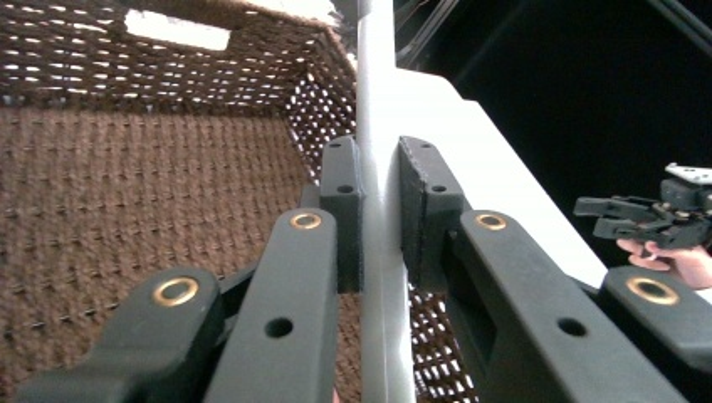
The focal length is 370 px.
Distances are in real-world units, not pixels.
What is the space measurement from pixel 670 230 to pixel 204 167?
0.531 meters

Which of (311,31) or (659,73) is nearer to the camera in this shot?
(311,31)

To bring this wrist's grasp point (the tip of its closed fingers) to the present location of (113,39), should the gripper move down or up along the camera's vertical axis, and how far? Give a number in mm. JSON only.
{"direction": "up", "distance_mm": 119}

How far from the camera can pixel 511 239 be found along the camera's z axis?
7.4 cm

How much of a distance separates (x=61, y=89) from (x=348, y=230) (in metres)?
0.314

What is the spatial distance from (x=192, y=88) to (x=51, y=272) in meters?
0.198

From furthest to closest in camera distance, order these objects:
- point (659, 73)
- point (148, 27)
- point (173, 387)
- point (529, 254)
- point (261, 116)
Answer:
point (659, 73), point (261, 116), point (148, 27), point (529, 254), point (173, 387)

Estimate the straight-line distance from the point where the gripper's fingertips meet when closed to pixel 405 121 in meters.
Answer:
0.490

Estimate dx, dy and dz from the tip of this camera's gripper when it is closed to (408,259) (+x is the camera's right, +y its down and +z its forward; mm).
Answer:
(10, 20, -8)

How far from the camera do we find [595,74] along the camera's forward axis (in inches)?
50.11

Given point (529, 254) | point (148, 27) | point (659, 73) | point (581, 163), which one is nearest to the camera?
point (529, 254)

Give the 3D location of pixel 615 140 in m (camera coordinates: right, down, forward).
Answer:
(0.887, -0.211, 1.237)

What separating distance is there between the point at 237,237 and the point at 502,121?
148.8 centimetres

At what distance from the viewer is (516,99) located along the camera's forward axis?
1503mm

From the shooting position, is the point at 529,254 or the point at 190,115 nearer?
the point at 529,254

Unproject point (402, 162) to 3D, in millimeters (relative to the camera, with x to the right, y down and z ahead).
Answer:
(14, -12, 110)

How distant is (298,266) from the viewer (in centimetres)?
6.6

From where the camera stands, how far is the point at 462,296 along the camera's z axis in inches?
3.27

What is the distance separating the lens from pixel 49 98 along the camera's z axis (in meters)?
0.279

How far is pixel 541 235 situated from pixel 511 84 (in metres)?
1.112

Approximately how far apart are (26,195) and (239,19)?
0.674 feet

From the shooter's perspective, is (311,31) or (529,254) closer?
(529,254)

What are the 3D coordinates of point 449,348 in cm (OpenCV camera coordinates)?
(7.3, 11.5, 28.4)

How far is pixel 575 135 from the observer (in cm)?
133.4

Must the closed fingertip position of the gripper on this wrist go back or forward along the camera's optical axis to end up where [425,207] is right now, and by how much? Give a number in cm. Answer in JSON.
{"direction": "back", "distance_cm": 2.1}

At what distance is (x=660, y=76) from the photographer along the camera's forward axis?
1.132 metres

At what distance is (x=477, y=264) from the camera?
0.232ft
